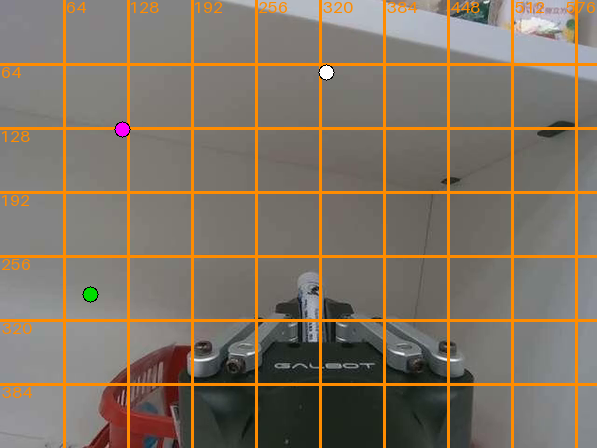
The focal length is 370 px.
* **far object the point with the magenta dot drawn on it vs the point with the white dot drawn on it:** point with the magenta dot drawn on it
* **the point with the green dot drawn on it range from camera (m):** 0.377
